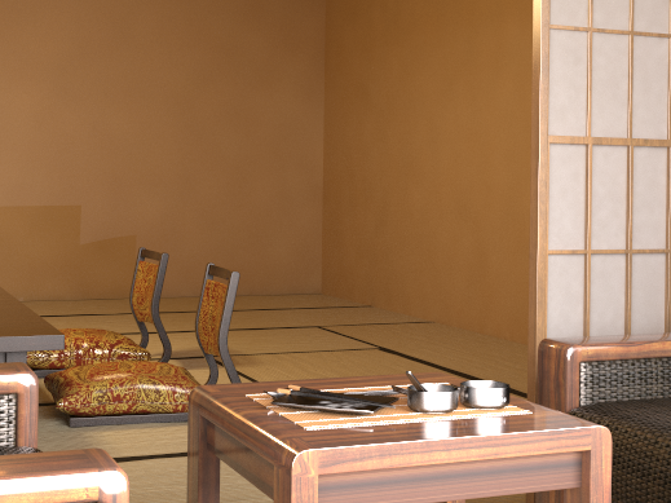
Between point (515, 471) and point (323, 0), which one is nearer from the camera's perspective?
point (515, 471)

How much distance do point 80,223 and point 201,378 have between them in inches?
140

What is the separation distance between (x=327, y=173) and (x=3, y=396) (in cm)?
703

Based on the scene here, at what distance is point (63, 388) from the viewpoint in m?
4.15

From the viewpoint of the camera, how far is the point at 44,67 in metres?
8.23

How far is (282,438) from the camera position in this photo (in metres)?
1.70

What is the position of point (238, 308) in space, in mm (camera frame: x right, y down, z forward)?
(-674, 393, 8009)

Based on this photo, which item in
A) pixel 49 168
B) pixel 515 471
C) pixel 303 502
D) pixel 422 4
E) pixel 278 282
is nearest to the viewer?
pixel 303 502

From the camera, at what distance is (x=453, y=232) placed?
7141 mm

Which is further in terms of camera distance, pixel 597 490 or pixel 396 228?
pixel 396 228

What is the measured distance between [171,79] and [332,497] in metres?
7.22

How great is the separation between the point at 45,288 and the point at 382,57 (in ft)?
9.66

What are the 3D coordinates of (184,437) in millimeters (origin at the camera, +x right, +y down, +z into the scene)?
(-518, 635, 3971)

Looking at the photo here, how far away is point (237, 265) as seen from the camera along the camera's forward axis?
8.89m

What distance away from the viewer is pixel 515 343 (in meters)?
6.43

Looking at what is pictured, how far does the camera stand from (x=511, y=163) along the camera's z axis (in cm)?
649

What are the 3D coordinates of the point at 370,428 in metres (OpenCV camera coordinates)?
(0.05, 0.27, 1.77)

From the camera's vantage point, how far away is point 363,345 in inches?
246

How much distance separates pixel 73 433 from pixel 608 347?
6.96 ft

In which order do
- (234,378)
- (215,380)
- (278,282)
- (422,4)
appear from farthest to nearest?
(278,282), (422,4), (215,380), (234,378)

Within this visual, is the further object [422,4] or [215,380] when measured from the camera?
[422,4]

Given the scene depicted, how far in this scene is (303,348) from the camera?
6.12m

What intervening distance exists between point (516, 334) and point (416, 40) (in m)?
2.21
